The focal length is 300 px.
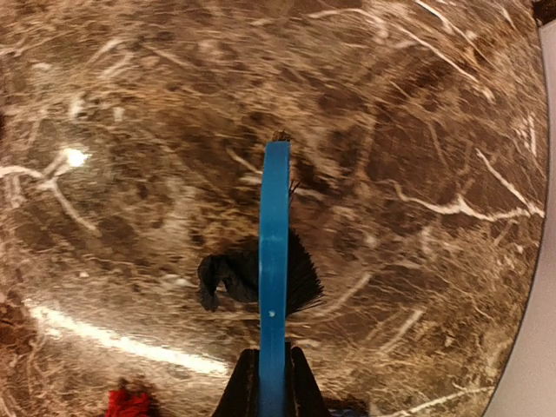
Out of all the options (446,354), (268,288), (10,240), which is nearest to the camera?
(268,288)

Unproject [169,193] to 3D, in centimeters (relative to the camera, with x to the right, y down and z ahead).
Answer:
(-5.4, -0.9, 15.6)

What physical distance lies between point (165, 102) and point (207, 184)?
54 mm

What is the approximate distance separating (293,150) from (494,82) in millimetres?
199

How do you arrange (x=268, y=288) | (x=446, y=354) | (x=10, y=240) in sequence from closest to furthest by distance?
(x=268, y=288) → (x=10, y=240) → (x=446, y=354)

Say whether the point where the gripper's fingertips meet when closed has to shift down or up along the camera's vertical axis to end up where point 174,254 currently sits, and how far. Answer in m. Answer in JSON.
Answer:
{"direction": "up", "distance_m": 0.027}

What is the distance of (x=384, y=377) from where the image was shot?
0.18 meters

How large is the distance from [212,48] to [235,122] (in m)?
0.05

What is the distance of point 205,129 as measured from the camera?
15.9 cm

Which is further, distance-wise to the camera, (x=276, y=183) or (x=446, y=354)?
(x=446, y=354)

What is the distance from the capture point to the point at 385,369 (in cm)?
17.6

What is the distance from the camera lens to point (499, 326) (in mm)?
193

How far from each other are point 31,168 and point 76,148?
0.04 meters

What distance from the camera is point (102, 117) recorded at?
0.15 meters

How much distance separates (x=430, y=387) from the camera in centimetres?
18.3

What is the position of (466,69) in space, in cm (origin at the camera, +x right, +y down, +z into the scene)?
(15.9, -11.2, 18.6)

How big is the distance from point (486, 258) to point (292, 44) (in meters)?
0.21

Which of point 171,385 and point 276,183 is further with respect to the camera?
point 171,385

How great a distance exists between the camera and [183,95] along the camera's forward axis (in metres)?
0.16

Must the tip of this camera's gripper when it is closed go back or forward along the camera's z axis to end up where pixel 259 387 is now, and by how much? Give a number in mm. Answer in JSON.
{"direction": "back", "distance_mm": 19}

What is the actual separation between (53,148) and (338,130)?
17.3 cm

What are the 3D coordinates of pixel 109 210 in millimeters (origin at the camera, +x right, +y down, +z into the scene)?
(-90, 1, 151)

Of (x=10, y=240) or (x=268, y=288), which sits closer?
(x=268, y=288)

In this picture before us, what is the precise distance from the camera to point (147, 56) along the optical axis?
15.3cm

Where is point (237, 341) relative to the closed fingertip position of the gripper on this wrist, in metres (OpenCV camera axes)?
(-0.019, 0.025, 0.068)

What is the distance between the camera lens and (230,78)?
6.30 inches

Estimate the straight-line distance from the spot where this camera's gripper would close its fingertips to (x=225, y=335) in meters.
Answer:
0.07
